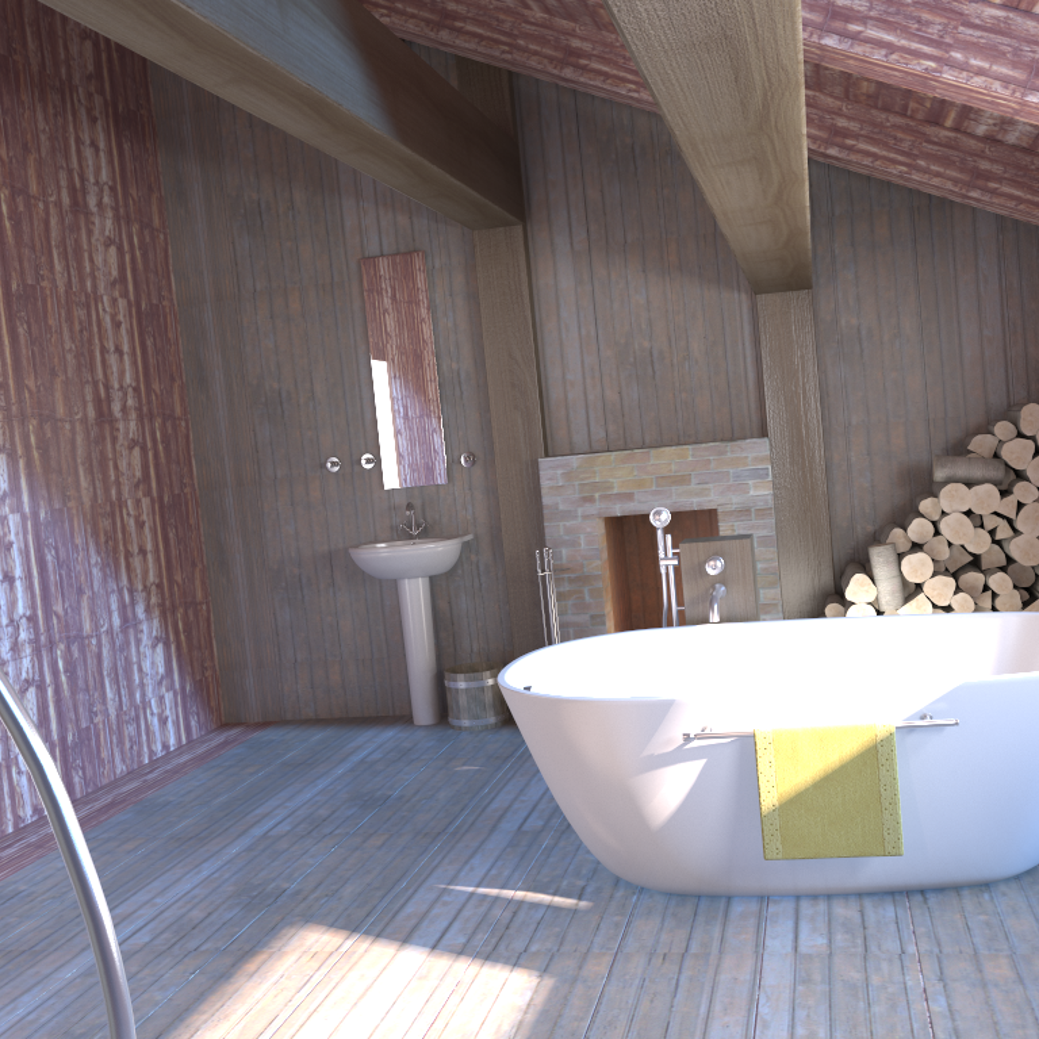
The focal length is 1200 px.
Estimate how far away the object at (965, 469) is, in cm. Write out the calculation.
Opposite edges: (932, 467), (1006, 473)
Physical size: about 32.8 cm
Size in pixels = sqrt((1006 - 932)^2 + (473 - 467)^2) = 74 px
Depth = focal length * physical size / size in pixels = 1200 * 32.8 / 74 = 531.9 cm
